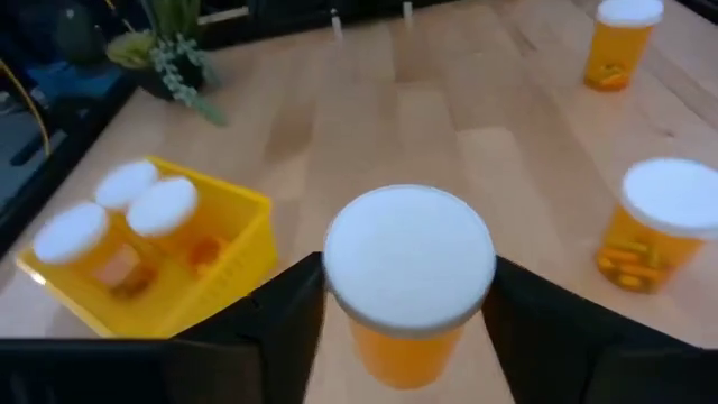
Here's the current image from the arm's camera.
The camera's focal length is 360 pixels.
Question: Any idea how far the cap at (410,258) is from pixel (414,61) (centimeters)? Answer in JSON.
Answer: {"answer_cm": 39.4}

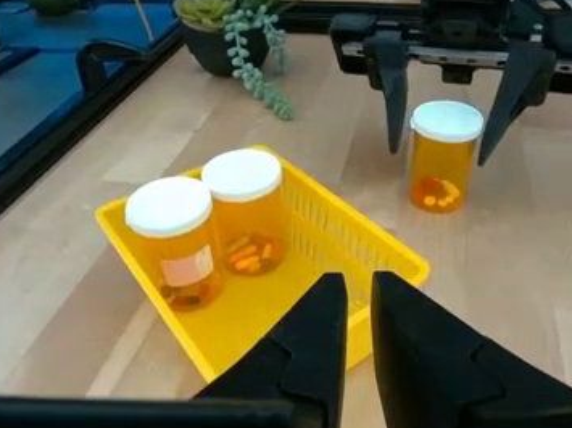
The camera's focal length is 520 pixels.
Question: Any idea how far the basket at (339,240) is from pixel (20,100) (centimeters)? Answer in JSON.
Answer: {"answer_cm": 271.1}

